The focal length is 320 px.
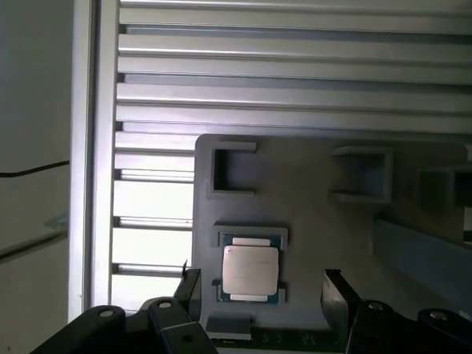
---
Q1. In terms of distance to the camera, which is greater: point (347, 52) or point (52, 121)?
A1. point (52, 121)

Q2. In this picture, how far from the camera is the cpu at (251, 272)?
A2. about 0.240 meters

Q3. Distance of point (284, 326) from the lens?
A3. about 0.256 meters

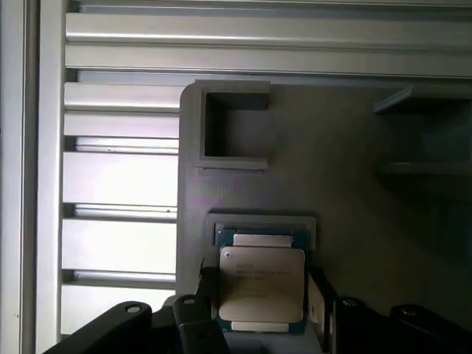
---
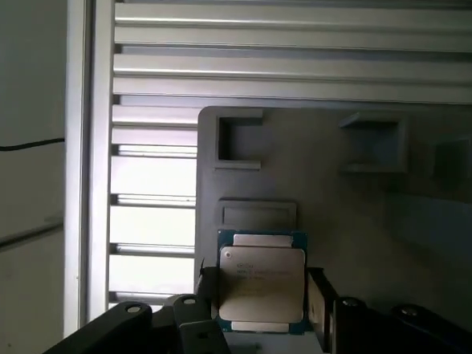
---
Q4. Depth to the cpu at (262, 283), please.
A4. about 0.155 meters

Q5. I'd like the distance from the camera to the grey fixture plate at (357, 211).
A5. about 0.241 meters

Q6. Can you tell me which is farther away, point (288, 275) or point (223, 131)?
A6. point (223, 131)

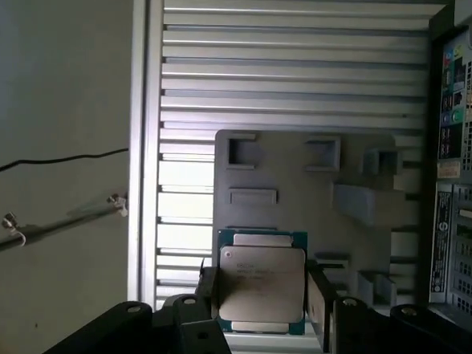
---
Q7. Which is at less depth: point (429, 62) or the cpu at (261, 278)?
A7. the cpu at (261, 278)

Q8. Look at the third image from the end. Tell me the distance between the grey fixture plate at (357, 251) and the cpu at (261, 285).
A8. about 0.060 meters

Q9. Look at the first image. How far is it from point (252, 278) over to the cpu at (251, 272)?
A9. about 0.004 meters

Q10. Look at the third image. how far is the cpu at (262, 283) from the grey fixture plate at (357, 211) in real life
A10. about 0.120 meters

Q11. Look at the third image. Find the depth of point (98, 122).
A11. about 0.252 meters

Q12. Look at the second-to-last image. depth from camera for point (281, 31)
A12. about 0.247 meters

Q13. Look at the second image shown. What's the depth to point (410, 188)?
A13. about 0.174 meters

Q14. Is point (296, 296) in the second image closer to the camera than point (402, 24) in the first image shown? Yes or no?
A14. yes

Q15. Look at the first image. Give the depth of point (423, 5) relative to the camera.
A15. about 0.255 meters

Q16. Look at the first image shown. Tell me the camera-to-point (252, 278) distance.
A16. about 0.240 meters

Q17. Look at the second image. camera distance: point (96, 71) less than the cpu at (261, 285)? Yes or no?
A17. no

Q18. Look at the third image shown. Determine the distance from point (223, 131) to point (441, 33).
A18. about 0.188 meters

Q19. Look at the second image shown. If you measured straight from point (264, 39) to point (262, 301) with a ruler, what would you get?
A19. about 0.143 meters

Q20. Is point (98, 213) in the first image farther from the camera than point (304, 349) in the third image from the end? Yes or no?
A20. yes

